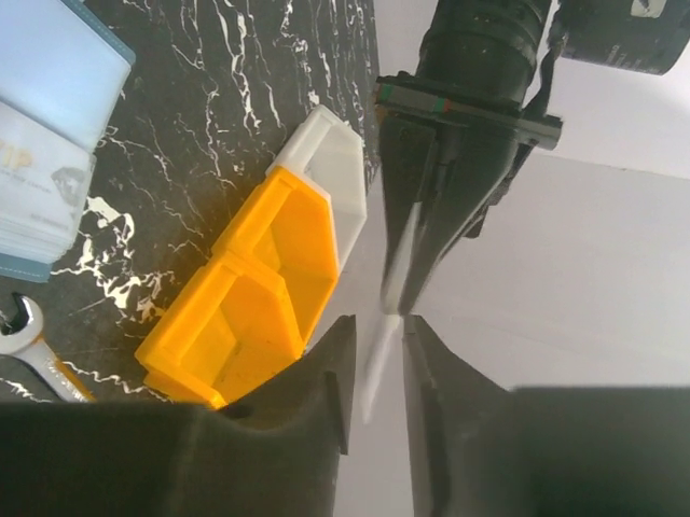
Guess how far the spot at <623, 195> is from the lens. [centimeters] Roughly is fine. approximately 89 cm
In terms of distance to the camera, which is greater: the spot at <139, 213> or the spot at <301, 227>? the spot at <301, 227>
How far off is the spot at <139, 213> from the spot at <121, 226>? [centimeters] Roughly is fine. approximately 2 cm
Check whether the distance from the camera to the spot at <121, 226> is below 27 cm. no
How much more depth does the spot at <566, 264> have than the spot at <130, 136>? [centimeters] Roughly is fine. approximately 49 cm
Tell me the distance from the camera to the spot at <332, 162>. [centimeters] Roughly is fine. approximately 63 cm
